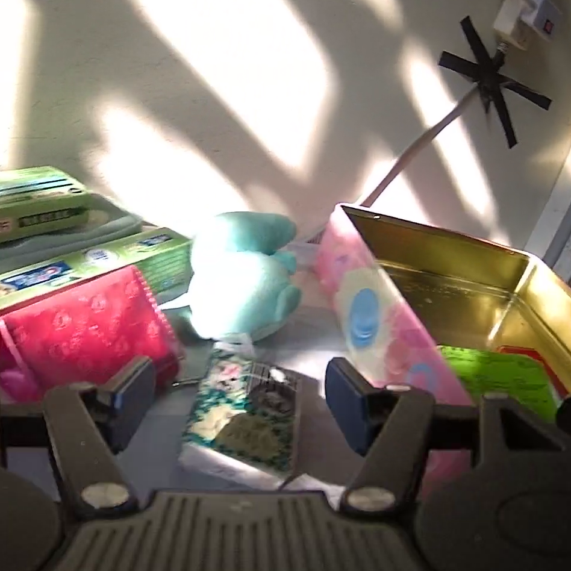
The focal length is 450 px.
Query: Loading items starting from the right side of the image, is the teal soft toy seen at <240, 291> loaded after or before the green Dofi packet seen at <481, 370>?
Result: After
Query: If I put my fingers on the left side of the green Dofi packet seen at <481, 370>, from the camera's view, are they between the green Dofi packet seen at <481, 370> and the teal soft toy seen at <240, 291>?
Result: Yes
